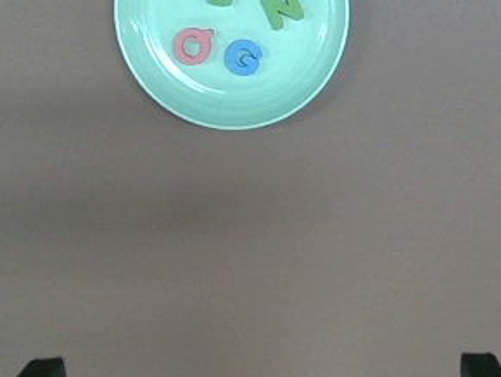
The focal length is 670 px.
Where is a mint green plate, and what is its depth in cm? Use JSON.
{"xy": [232, 7], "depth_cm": 58.5}
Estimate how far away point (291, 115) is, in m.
0.59
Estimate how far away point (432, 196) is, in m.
0.62
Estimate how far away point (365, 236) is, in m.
0.63
